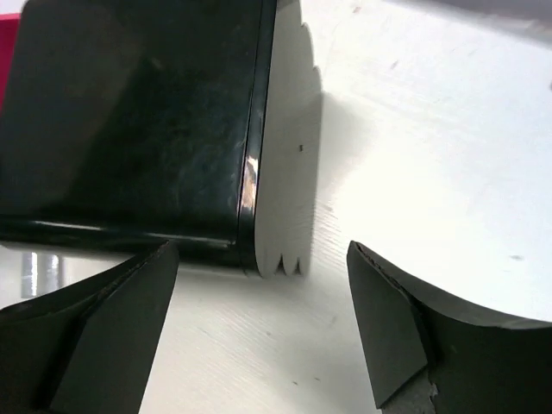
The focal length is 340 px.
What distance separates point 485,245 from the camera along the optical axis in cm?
30.1

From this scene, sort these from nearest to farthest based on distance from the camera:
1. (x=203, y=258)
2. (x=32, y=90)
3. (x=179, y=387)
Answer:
(x=203, y=258), (x=32, y=90), (x=179, y=387)

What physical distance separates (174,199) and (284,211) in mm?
78

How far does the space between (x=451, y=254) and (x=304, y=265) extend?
0.136 m

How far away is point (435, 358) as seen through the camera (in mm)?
71

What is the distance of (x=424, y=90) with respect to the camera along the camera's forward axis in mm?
335

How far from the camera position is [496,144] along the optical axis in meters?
0.311

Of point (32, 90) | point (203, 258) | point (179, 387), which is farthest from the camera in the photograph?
point (179, 387)

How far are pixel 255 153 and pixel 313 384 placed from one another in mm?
248

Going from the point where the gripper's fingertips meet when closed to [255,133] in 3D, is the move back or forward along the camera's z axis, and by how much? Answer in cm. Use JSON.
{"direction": "forward", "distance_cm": 2.4}

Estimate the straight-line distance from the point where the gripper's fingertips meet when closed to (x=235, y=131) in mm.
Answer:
66

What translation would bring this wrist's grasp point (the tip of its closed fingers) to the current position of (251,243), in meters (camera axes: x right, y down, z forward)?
(-0.006, -0.001, 0.019)

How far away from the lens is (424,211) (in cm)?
31.9

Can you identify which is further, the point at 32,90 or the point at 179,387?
the point at 179,387

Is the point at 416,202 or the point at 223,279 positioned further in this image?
the point at 223,279

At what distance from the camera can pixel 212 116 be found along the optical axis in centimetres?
18.1

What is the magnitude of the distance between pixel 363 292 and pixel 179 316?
0.286m

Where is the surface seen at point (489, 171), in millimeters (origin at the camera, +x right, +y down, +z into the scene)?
(197, -38, 310)

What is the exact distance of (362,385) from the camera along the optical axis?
0.309 metres

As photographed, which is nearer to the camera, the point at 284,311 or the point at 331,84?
the point at 284,311

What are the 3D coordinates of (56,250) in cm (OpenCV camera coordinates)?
(-13.9, 2.4, 21.1)

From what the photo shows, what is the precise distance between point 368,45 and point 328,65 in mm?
47

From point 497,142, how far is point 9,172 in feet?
1.282

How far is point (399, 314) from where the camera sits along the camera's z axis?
9.1 cm

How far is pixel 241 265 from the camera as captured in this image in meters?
0.177

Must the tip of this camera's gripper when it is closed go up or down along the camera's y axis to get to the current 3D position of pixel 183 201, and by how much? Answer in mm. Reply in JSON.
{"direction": "up", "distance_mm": 22}

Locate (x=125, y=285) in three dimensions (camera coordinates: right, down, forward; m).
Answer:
(-0.045, 0.022, 0.100)
